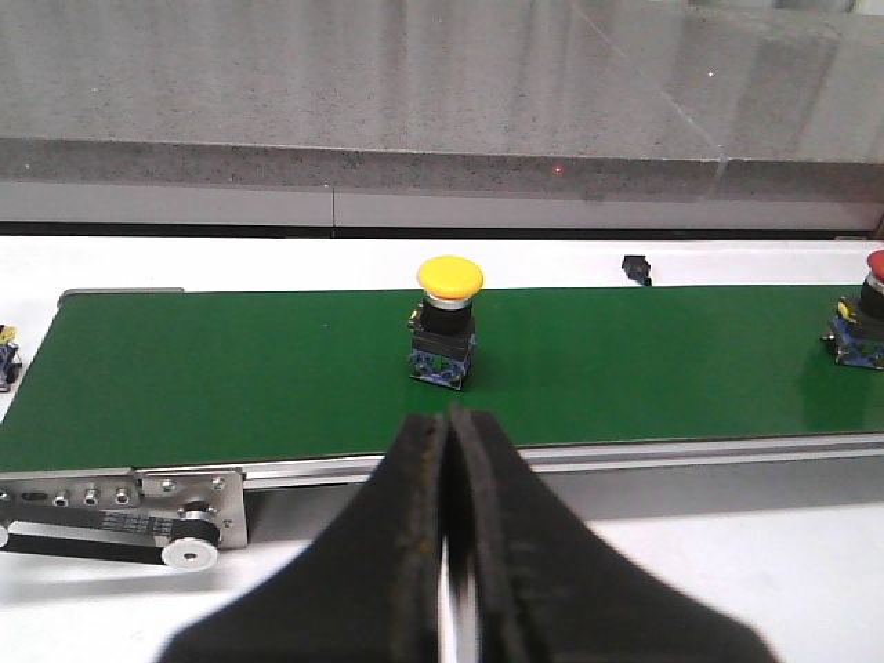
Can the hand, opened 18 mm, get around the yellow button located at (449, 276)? No.
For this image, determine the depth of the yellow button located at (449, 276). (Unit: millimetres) 378 mm.
